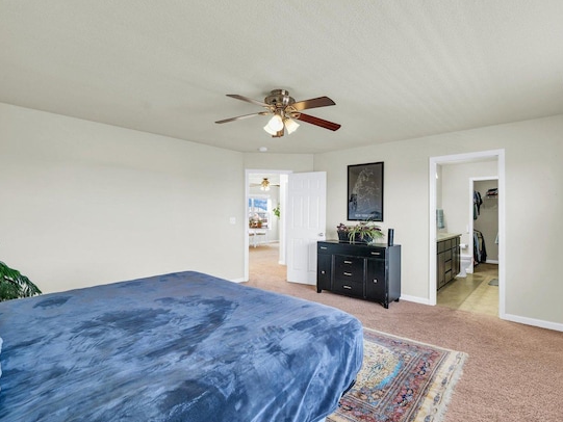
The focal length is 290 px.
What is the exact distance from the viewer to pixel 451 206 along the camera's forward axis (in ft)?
20.8

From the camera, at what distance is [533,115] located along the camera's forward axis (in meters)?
3.17

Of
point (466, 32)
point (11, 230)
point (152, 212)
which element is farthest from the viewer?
point (152, 212)

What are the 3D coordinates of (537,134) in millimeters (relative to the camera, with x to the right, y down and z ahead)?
(3056, -911, 3268)

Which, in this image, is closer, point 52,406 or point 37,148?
point 52,406

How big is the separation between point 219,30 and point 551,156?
3.80m

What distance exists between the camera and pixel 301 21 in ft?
5.68

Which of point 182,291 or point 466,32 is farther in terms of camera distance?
point 182,291

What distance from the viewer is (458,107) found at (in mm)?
2993

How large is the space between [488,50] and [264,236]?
10.3m

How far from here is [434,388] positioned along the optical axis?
209 cm

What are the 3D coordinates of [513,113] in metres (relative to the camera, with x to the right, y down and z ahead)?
(2.63, -1.10, 3.12)

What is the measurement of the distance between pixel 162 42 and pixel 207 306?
1801mm

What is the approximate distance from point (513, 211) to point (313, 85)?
116 inches

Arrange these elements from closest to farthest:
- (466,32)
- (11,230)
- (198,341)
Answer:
(198,341)
(466,32)
(11,230)

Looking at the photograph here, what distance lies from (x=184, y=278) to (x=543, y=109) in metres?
4.15

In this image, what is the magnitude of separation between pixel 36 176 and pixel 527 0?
457 cm

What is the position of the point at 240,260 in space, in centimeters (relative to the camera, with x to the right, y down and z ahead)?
(-74, 93, 549)

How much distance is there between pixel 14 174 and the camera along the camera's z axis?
10.8 ft

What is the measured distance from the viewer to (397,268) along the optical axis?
4260mm

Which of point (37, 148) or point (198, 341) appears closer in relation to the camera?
point (198, 341)

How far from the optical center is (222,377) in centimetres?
111

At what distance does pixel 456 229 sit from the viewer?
20.4ft
